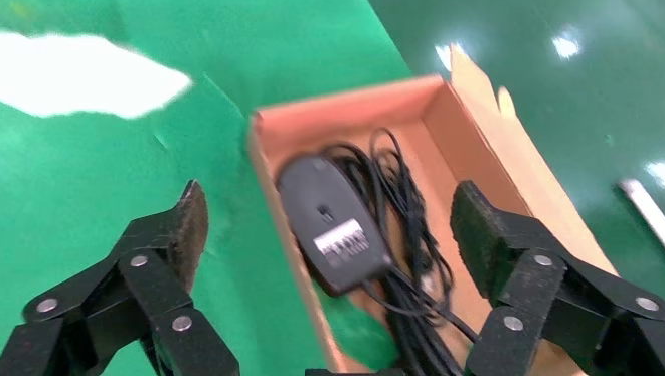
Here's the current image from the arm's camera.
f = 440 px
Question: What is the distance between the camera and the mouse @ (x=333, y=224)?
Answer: Depth: 32.6 cm.

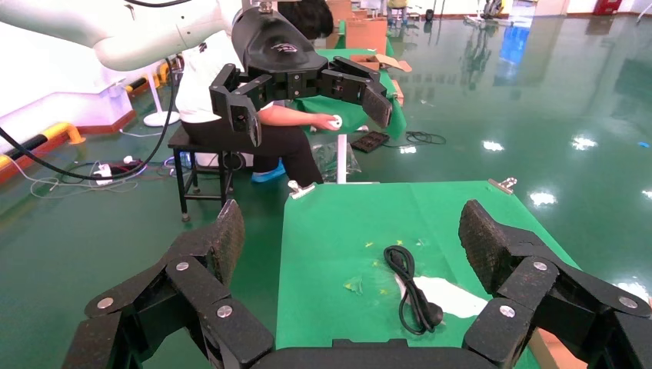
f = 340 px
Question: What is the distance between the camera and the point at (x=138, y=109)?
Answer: Depth: 320.6 cm.

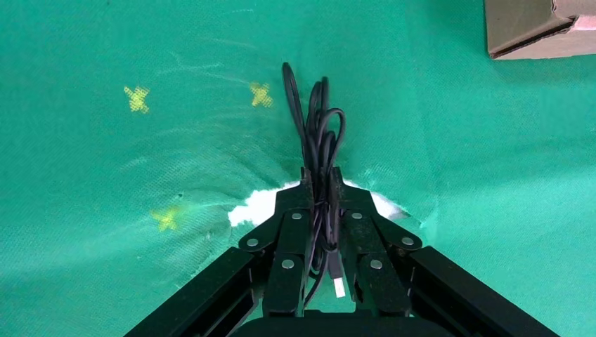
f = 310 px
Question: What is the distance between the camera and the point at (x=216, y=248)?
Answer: Depth: 18.2 cm.

